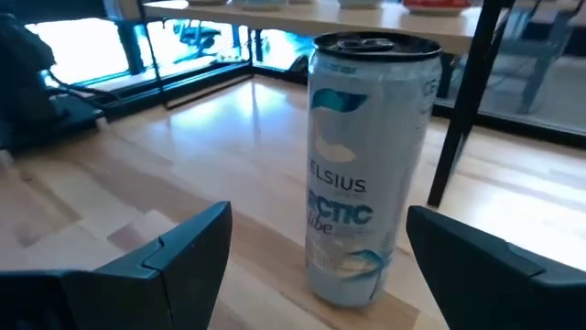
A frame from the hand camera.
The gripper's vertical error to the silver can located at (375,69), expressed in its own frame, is 0.051 metres up.
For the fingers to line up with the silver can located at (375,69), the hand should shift 0.019 metres right.
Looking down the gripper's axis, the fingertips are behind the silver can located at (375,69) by 0.023 metres.
